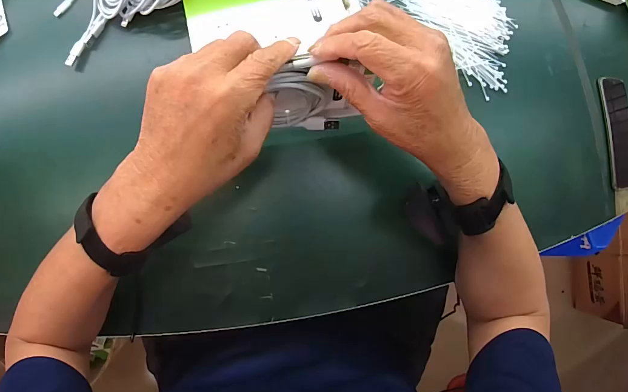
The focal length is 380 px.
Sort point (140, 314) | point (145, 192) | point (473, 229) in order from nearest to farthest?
point (145, 192) → point (473, 229) → point (140, 314)

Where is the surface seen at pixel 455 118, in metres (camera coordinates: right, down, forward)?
(0.102, -0.052, 0.249)

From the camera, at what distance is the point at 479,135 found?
0.280m

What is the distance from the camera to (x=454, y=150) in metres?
0.261

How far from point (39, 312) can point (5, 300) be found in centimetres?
16.7

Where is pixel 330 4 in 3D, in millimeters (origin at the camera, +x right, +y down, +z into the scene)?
(25, -195, 354)

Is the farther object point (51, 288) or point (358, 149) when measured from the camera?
point (358, 149)

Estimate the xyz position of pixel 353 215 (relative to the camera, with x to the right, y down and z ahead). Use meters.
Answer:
(0.042, 0.020, 0.391)

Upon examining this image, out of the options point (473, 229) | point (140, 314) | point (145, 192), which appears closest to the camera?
point (145, 192)

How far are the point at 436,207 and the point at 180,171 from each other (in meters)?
0.214

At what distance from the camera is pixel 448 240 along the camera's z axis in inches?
13.79

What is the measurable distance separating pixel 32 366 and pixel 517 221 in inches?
17.35

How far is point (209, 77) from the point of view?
21.6 centimetres

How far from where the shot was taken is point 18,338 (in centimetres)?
25.2

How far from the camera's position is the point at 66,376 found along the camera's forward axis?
0.794 ft

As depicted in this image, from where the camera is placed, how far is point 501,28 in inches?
15.64

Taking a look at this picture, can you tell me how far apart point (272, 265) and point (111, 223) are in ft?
0.577

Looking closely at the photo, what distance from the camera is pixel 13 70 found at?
0.339 metres

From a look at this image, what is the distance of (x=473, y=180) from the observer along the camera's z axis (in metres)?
0.278

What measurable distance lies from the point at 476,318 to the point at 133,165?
36.6cm

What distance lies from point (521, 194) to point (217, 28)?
0.384 m

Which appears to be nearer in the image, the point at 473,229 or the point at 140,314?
the point at 473,229
